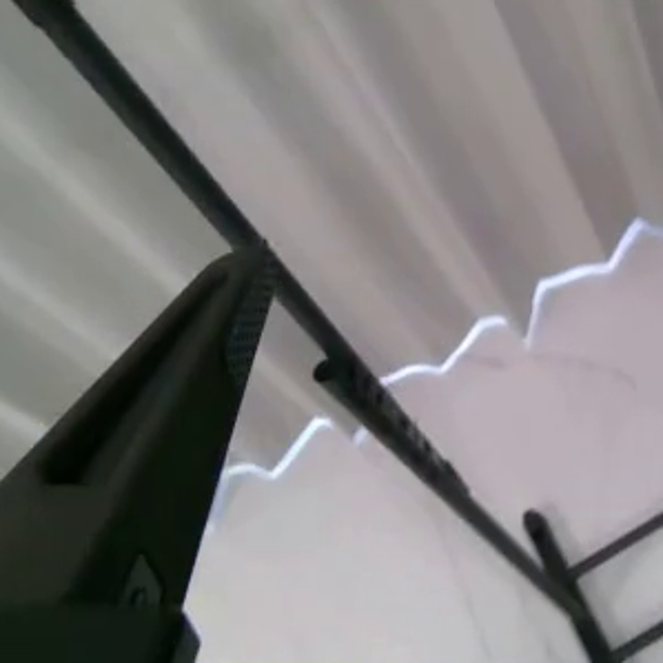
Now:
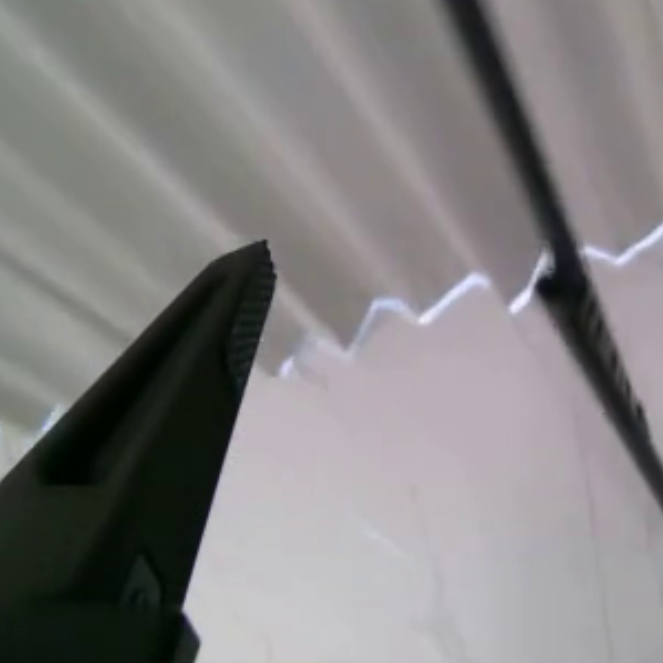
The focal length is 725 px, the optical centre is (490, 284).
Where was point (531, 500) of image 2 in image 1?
[412, 609]
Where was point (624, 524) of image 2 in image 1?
[499, 601]
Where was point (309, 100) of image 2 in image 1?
[119, 290]
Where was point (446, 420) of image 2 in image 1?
[318, 561]
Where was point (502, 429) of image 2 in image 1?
[372, 551]
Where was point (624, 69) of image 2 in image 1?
[397, 205]
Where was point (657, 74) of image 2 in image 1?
[426, 202]
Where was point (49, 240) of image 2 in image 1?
out of view
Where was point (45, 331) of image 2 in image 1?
out of view
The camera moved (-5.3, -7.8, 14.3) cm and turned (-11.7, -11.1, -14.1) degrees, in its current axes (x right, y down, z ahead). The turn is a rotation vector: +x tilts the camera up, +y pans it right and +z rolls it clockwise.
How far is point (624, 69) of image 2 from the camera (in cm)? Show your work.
In image 1: (397, 205)
Lens distortion: small
With the camera's turn undone = (397, 205) rotated by (11.7, 11.1, 14.1) degrees = (578, 47)
Disparity in x = 578 - 624 = -46 px
Pixels from centre = 578 - 490 = 88 px
Depth = (focal length * move right - pixels from centre * move ahead) / disparity = (725 * (-5.3) - 88 * 14.3) / (-46) = (-3842.5 - 1258.4) / (-46) = -5100.9 / (-46) = 110.9 cm
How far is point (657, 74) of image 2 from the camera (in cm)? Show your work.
In image 1: (426, 202)
Lens distortion: small
With the camera's turn undone = (426, 202) rotated by (11.7, 11.1, 14.1) degrees = (608, 50)
Disparity in x = 608 - 657 = -49 px
Pixels from centre = 608 - 490 = 118 px
Depth = (focal length * move right - pixels from centre * move ahead) / disparity = (725 * (-5.3) - 118 * 14.3) / (-49) = (-3842.5 - 1687.4) / (-49) = -5529.9 / (-49) = 112.9 cm
